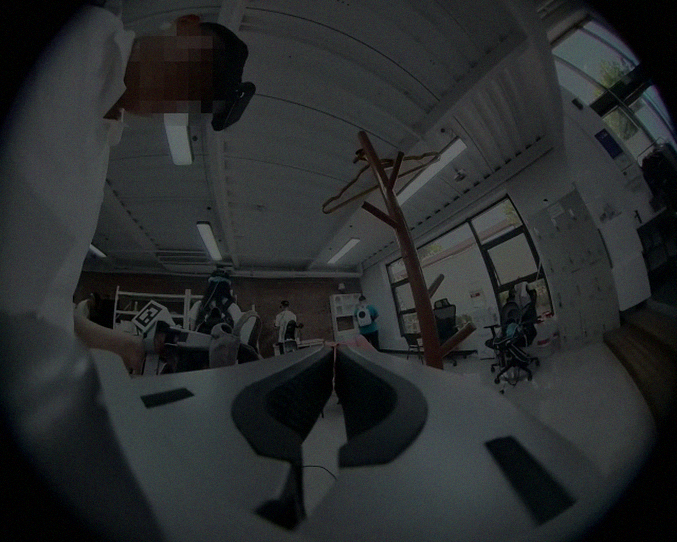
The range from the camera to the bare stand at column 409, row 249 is 1.1 feet.
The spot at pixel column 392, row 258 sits 15.0 feet from the camera.
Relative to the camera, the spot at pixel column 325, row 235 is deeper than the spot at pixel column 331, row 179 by 4.6 feet.
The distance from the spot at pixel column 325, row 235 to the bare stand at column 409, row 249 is 10.6 feet.
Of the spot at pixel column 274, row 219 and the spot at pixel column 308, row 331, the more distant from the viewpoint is the spot at pixel column 308, row 331.
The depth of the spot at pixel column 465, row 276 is 9.4 feet.
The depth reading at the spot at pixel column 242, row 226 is 8.6 feet.
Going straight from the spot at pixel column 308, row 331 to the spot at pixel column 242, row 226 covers 10.5 feet.
